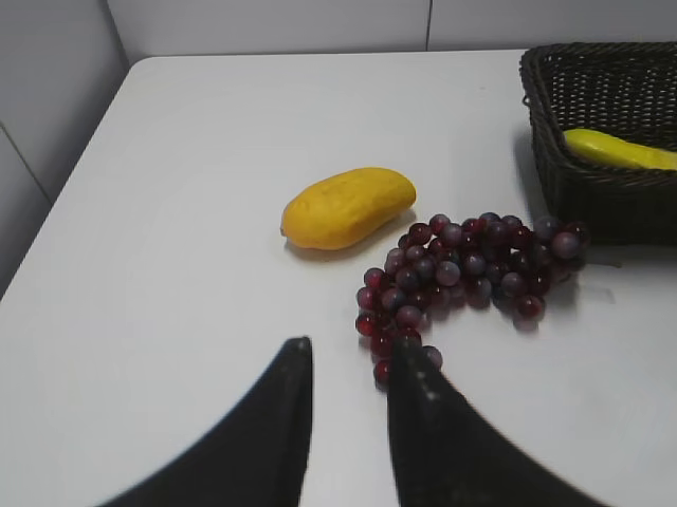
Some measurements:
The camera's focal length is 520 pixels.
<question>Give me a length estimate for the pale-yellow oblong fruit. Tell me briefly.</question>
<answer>Approximately 113 mm.</answer>
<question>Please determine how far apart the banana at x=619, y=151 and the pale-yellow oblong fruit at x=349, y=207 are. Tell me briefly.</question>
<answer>approx 249 mm</answer>
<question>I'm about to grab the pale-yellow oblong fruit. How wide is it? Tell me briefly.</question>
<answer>Just about 60 mm.</answer>
